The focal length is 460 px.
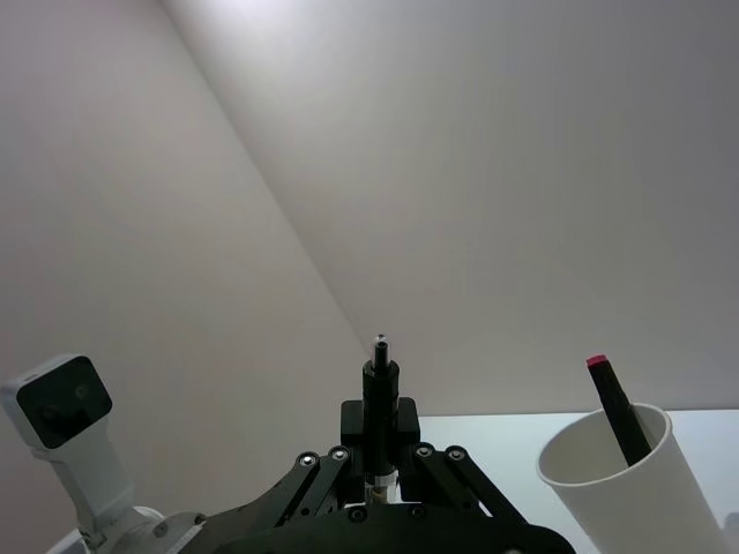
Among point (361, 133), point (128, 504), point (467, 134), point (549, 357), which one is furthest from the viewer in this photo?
point (361, 133)

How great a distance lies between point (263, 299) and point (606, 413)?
2.312 feet

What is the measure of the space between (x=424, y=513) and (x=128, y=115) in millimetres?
926

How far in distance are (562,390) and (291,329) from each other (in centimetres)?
53.1

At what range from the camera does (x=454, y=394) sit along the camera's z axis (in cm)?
83.0

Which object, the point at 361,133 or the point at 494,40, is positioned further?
the point at 361,133

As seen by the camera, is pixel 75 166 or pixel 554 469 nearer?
pixel 554 469

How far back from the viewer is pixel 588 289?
1.683 feet

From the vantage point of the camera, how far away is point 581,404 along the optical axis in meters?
0.600

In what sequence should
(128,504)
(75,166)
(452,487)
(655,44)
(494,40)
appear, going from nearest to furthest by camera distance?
(452,487), (128,504), (655,44), (494,40), (75,166)

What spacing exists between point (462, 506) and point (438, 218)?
546 millimetres

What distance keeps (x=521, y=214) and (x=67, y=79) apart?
78.7 centimetres

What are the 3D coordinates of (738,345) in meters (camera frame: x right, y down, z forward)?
(0.341, 0.063, 0.414)

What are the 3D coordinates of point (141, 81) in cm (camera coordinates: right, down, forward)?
(-43.0, -37.5, 86.0)

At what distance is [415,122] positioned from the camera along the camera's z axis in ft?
1.967

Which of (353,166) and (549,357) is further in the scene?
(353,166)

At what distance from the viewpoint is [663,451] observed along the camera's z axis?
0.850ft

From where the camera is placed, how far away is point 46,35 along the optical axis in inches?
30.36

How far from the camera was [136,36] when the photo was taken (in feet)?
2.857

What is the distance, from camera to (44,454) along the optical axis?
0.254m

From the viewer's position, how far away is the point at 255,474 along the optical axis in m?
0.842

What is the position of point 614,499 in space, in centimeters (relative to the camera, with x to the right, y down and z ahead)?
(14.3, 12.8, 26.0)

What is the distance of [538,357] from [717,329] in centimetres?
22.9
